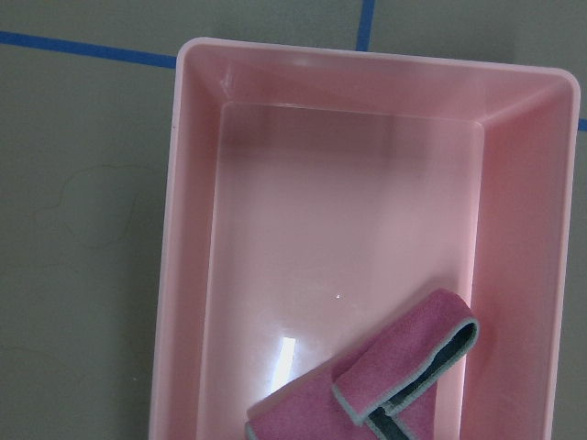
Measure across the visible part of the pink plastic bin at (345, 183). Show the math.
Physical span ≈ 24.6 cm
Opposite edges: (164, 237), (564, 270)
Span in pixels = √((564 − 164)² + (270 − 237)²) = 401 px
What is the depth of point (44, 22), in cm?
35.2
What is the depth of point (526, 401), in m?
0.282
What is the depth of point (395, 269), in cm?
35.7
